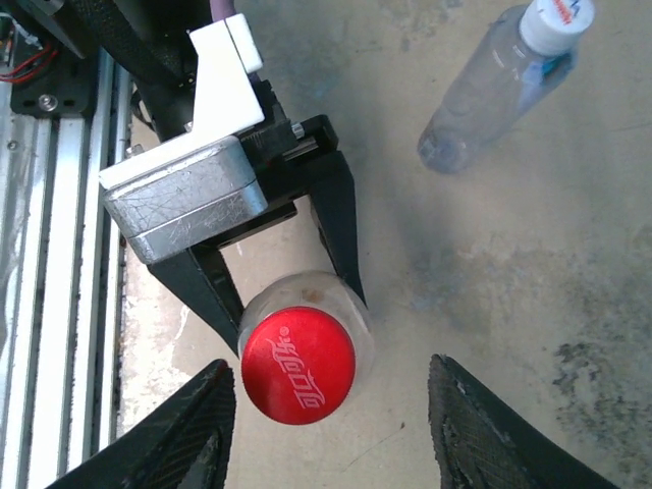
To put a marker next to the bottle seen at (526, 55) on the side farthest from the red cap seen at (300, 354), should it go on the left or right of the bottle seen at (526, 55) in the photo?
right
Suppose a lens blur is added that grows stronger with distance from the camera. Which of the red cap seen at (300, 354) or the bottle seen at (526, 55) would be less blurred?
the red cap
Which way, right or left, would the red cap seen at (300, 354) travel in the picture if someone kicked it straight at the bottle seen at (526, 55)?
right
